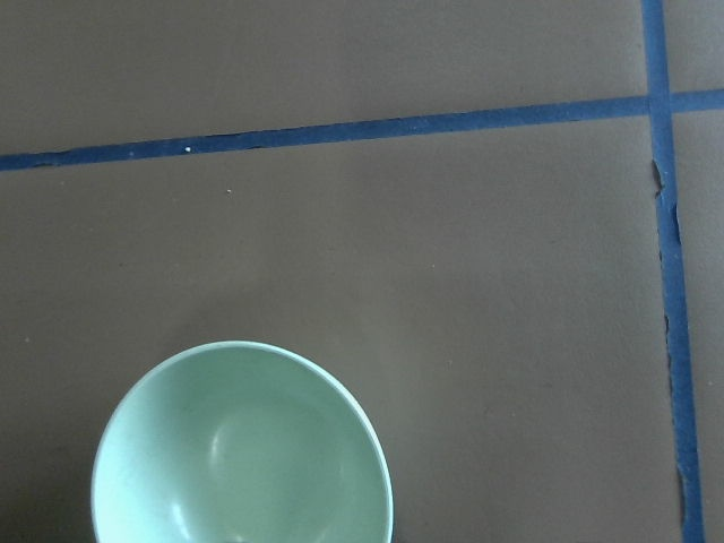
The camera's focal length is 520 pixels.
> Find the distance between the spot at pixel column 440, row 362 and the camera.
Looks like 26.7 centimeters.
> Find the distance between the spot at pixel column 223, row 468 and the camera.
Looks like 26.8 centimeters.
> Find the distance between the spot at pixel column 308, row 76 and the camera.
Looks like 28.7 centimeters.
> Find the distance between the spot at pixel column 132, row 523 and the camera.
Looks like 24.5 centimeters.
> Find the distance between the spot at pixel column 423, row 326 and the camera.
Looks like 27.0 centimeters.
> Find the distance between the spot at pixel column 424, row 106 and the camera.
Looks like 27.6 centimeters.
